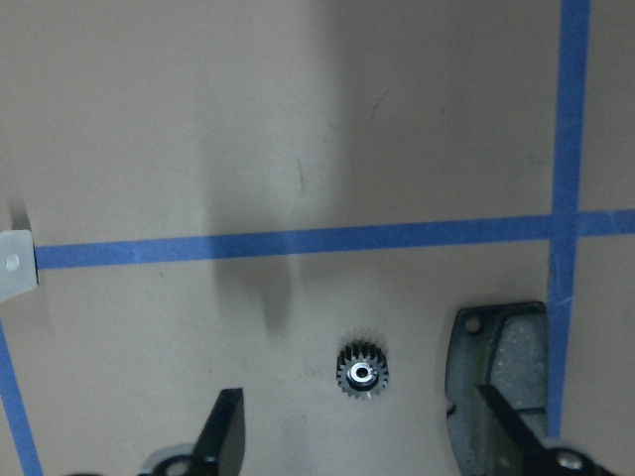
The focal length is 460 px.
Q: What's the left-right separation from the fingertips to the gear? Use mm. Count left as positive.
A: -5
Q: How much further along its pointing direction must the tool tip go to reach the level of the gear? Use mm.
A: 36
